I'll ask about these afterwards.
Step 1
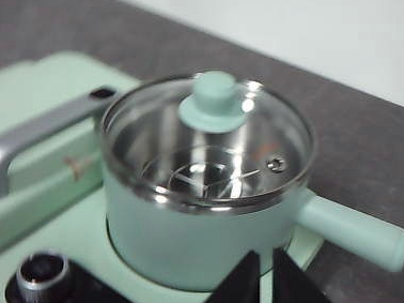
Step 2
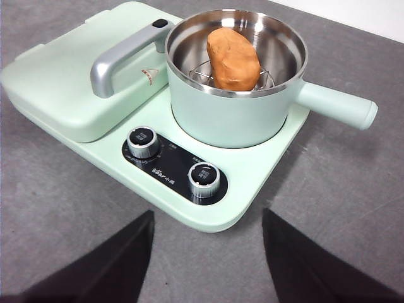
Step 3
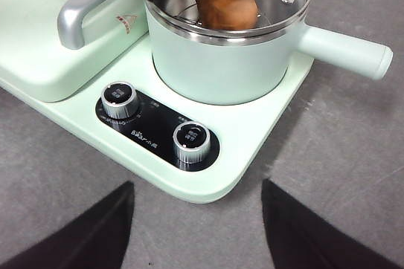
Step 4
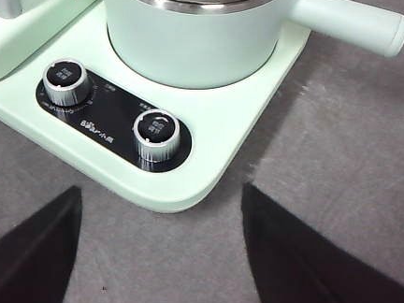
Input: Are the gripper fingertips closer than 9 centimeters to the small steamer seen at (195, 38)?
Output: no
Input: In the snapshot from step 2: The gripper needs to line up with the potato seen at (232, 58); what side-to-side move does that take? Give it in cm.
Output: 2.8 to the right
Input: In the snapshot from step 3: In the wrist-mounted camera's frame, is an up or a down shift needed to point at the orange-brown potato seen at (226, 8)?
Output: up
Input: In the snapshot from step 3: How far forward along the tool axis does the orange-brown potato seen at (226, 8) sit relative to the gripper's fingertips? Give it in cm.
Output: 22.4
